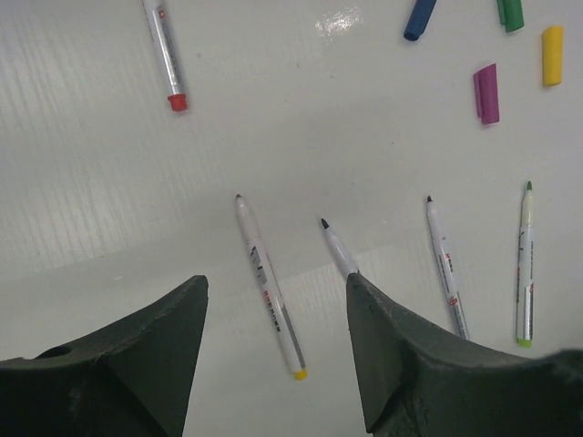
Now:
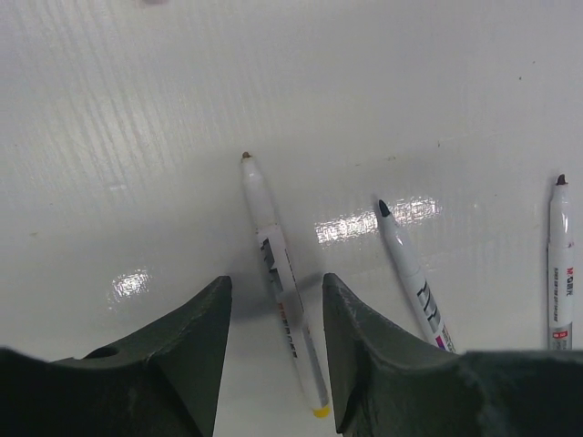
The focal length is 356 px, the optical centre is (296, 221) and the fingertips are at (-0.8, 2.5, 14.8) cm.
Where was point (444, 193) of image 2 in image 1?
[362, 212]
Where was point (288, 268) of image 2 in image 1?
[269, 266]
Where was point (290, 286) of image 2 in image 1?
[271, 278]
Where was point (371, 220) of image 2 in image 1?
[317, 232]
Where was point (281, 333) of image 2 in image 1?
[266, 313]
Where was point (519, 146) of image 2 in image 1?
[400, 181]
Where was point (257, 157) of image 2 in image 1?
[245, 196]
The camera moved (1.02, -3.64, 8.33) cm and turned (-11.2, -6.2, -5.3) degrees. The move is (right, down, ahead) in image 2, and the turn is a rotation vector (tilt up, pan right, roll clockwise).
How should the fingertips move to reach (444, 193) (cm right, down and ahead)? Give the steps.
In image 1: (362, 212)
Lens distortion: small
With the camera's turn undone = (362, 212) rotated by (11.2, 6.2, 5.3) degrees = (409, 148)
Shift in y = 148 - 193 = -45 px
Pixels from centre = 148 - 221 = -73 px
Depth = (focal length * move down - pixels from centre * move ahead) / shift = (356 * (-3.64) - (-73) * 8.33) / (-45) = (-1295.84 - (-608.09)) / (-45) = -687.75 / (-45) = 15.3 cm
Right of the camera = (x - centre x) * depth / focal length = (444 - 296) * 15.3 / 356 = 6.4 cm
Down from the camera = (y - centre y) * depth / focal length = (193 - 221) * 15.3 / 356 = -1.2 cm
Offset = (right, down, depth) - fingertips = (6.4, -1.2, 15.3) - (-0.8, 2.5, 14.8) = (7.2, -3.7, 0.5) cm
Between the fingers? no
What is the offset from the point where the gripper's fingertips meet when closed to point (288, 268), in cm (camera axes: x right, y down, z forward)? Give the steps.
In image 1: (269, 266)
Lens distortion: small
With the camera's turn undone = (269, 266) rotated by (11.2, 6.2, 5.3) degrees = (307, 195)
Shift in y = 195 - 268 = -73 px
Pixels from centre = 195 - 221 = -26 px
Depth = (focal length * move down - pixels from centre * move ahead) / shift = (356 * (-3.64) - (-26) * 8.33) / (-73) = (-1295.84 - (-216.58)) / (-73) = -1079.26 / (-73) = 14.8 cm
Right of the camera = (x - centre x) * depth / focal length = (288 - 296) * 14.8 / 356 = -0.3 cm
Down from the camera = (y - centre y) * depth / focal length = (268 - 221) * 14.8 / 356 = 2.0 cm
Offset = (right, down, depth) - fingertips = (-0.3, 2.0, 14.8) - (-0.8, 2.5, 14.8) = (0.5, -0.5, 0.0) cm
Between the fingers? yes
